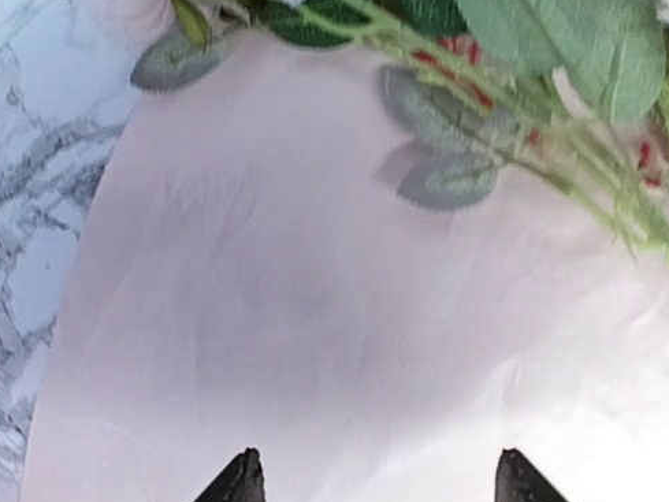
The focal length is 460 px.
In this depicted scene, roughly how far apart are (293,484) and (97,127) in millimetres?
157

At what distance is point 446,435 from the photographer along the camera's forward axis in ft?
0.454

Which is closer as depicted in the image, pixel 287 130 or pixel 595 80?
pixel 595 80

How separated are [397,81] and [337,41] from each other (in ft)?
0.081

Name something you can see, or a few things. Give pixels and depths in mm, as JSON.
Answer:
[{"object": "flowers", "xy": [530, 8], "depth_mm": 98}]

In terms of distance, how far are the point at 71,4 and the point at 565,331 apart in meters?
0.258

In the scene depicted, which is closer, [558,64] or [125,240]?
[558,64]

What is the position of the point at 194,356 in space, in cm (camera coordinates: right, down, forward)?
(-4.9, 3.7, 15.6)

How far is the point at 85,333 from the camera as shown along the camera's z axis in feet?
0.542

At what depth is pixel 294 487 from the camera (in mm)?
146

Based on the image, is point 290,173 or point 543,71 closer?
point 543,71

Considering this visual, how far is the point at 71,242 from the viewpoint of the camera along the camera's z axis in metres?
0.169

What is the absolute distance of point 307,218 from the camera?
0.498ft

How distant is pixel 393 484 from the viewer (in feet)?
0.460

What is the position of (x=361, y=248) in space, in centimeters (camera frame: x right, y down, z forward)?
(0.9, -0.1, 14.8)

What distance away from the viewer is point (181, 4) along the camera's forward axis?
141 mm

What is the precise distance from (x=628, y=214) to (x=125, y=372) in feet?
0.618

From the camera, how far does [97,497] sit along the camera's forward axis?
0.160 m
